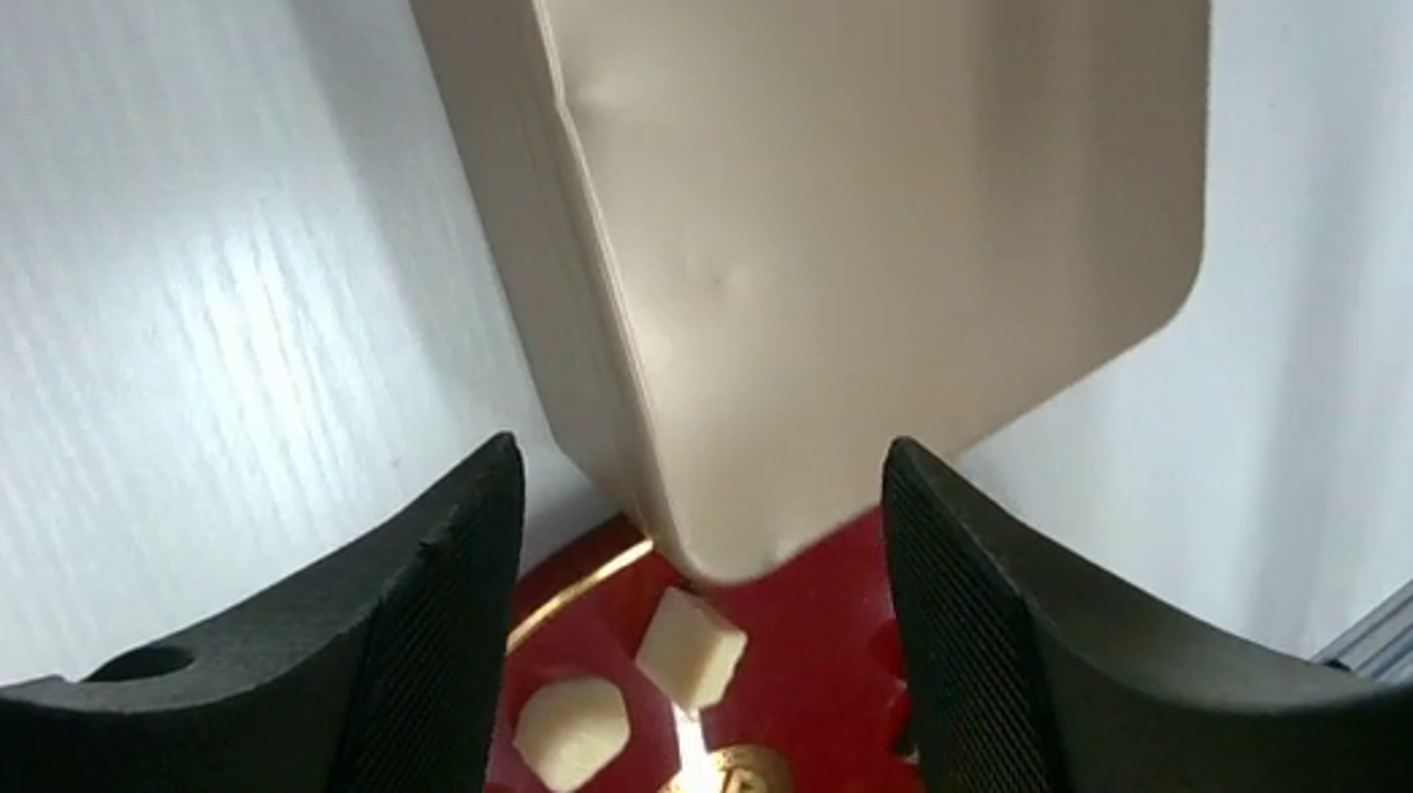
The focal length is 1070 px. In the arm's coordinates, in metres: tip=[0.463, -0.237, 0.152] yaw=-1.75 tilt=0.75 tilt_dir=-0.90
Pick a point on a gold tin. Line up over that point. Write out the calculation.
Gold tin: pixel (859, 85)
Where the gripper would land: (416, 255)
Gap right in the picture ~ 0.076 m
Gap up in the picture ~ 0.042 m
Picture right, in the arm's axes = (cos(yaw), sin(yaw)) = (cos(-1.75), sin(-1.75)) = (-0.178, -0.984)
Picture up, in the arm's axes = (-sin(yaw), cos(yaw)) = (0.984, -0.178)
Move = gap right * picture right + gap up * picture up = 0.076 * (-0.178, -0.984) + 0.042 * (0.984, -0.178) = (0.028, -0.082) m
Target = tip + move = (0.463, -0.237) + (0.028, -0.082) = (0.491, -0.319) m
Distance to move = sqrt(0.028**2 + (-0.082)**2) = 0.087 m
Lined up to begin with (within 0.02 m)? 0.087 >= 0.02, so no
